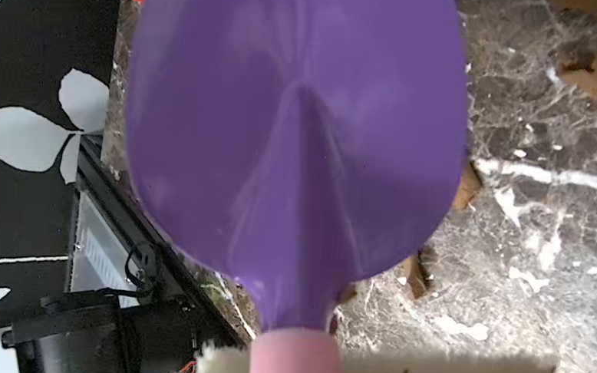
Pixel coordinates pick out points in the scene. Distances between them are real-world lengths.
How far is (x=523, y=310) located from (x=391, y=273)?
0.079 meters

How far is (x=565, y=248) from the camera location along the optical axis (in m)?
0.234

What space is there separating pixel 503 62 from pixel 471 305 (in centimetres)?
11.2

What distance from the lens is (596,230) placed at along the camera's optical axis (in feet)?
0.737

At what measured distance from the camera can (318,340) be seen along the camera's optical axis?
0.294 ft

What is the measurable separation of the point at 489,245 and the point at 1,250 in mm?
628

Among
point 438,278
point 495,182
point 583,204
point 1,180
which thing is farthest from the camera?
point 1,180

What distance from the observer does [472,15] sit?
10.61 inches

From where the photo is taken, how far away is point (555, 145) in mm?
238

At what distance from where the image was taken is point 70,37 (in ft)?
1.984

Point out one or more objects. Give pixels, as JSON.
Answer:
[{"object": "trowel", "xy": [297, 70]}]

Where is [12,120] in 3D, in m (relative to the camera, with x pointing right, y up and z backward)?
(-0.330, 0.066, -0.606)

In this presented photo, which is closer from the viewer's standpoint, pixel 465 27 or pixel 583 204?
pixel 583 204

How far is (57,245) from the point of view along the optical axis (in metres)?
0.705

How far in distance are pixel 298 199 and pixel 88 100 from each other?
611mm

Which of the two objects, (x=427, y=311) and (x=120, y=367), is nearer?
(x=427, y=311)

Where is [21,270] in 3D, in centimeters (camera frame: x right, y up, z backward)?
(-37.6, -10.9, -68.6)

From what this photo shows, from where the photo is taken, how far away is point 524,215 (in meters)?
0.248
